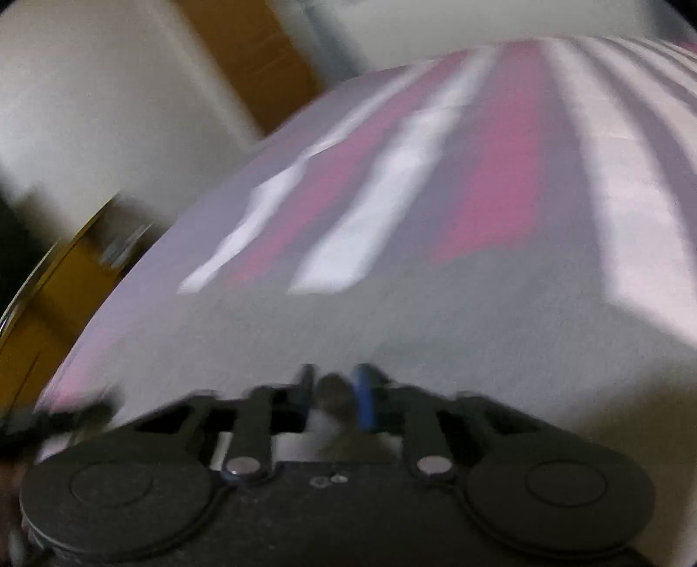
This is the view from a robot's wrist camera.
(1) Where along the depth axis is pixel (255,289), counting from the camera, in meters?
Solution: Roughly 0.250 m
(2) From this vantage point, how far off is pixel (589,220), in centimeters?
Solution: Roughly 13.7 cm
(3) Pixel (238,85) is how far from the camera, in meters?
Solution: Roughly 1.884 m
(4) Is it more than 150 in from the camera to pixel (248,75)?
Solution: No
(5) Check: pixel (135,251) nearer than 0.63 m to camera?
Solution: No
